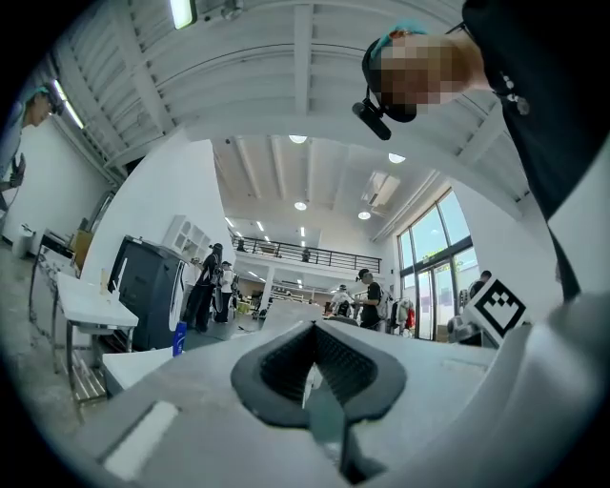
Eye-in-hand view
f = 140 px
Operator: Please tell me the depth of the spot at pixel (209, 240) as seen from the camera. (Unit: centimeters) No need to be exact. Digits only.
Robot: 309
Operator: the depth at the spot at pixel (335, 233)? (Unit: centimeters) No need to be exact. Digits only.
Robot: 705
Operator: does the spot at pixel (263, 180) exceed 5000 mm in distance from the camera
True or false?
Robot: True
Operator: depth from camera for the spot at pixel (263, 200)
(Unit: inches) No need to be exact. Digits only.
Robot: 296
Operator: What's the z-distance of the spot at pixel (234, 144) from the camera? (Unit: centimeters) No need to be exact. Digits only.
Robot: 481
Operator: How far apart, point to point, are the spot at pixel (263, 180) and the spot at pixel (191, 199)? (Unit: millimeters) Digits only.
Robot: 4755
